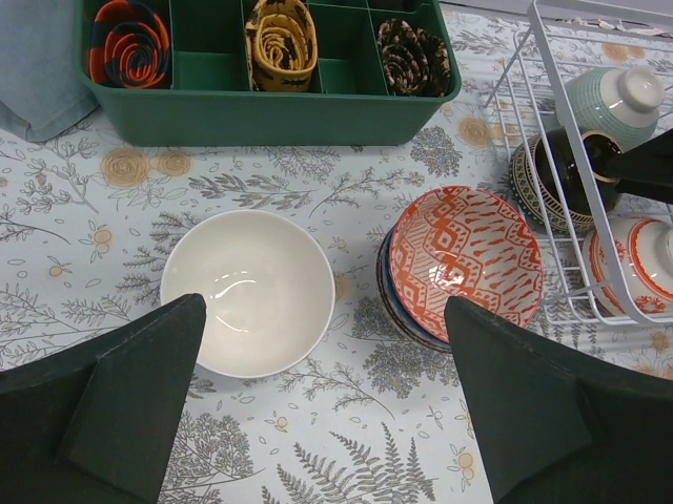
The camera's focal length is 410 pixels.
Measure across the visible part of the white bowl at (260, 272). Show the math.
True span ≈ 11.5 cm
Edges: (207, 220), (294, 363)
Span in pixels = √((294 − 207)² + (363 − 220)²) = 167 px
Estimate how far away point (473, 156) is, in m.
0.44
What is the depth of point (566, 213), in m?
0.34
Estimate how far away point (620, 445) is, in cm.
6.2
